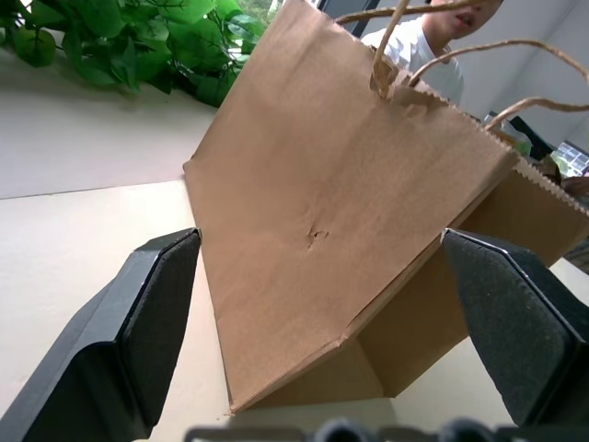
Need to know the nearer one: the spot at pixel column 463, row 218 or the spot at pixel column 393, row 121.
(A) the spot at pixel column 463, row 218
(B) the spot at pixel column 393, row 121
A
What's the camera's distance to the spot at pixel column 210, row 349?
(A) 0.176 m
(B) 0.050 m
(C) 0.027 m
(D) 0.094 m
A
Range to the spot at pixel column 211, row 140?
(A) 0.277 m
(B) 1.986 m
(C) 0.534 m
(D) 1.030 m
A
Tell me the distance from the viewpoint to the spot at pixel column 137, row 305.
(A) 0.032 m
(B) 0.065 m
(C) 0.016 m
B
